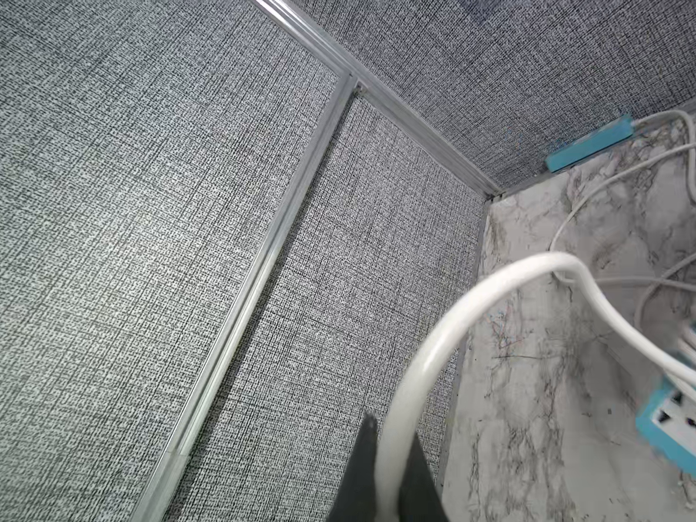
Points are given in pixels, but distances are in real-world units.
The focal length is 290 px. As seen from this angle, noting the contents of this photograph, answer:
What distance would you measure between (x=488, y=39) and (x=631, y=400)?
58.5cm

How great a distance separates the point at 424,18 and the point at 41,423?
0.797 m

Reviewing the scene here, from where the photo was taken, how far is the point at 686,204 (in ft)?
1.216

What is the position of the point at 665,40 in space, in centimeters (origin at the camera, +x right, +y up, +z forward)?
(50.0, 32.8, 41.1)

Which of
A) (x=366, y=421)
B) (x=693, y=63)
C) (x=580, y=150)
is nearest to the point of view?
(x=366, y=421)

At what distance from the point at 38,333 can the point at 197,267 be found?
18.5cm

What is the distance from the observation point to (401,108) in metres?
0.682

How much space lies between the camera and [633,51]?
0.437 metres

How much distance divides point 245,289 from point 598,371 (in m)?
0.544

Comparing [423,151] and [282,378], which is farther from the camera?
[423,151]

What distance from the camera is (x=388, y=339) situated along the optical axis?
603mm

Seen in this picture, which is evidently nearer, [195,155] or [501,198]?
[195,155]

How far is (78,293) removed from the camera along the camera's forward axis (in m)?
0.432

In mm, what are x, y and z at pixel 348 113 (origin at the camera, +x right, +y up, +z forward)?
(5, 305, 657)

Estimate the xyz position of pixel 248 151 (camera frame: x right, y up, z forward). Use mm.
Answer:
(-176, 184, 554)

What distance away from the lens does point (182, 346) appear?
46.4 cm

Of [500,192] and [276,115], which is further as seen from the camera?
[500,192]

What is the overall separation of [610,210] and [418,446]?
60.2 centimetres

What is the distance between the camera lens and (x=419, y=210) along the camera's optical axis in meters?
0.695

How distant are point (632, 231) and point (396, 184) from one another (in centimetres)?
44.5

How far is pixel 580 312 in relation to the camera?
439 mm

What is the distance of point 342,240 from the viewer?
23.68 inches

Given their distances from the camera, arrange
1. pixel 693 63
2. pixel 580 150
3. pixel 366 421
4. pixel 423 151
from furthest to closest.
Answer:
pixel 423 151, pixel 580 150, pixel 693 63, pixel 366 421
